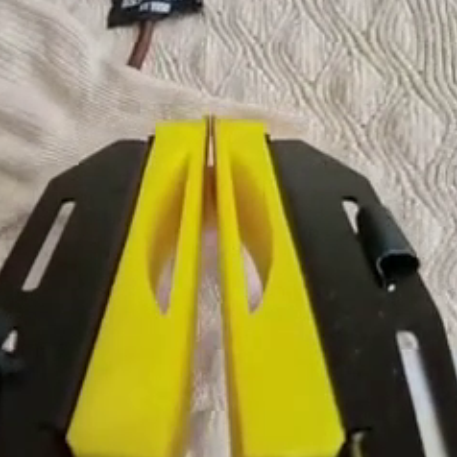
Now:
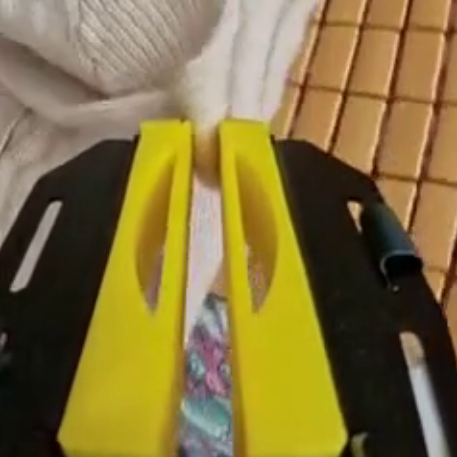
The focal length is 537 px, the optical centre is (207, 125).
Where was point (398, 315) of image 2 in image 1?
on the gripper
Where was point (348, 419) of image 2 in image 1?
on the gripper
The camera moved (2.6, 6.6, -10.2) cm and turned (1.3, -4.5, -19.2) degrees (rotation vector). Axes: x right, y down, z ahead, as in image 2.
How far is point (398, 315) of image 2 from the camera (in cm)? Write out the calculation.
Match in image 1: it moves with the camera, so can't triangulate
Depth ≈ 7.3 cm
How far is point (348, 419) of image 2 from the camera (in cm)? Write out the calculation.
Match in image 1: it moves with the camera, so can't triangulate
Depth ≈ 6.0 cm
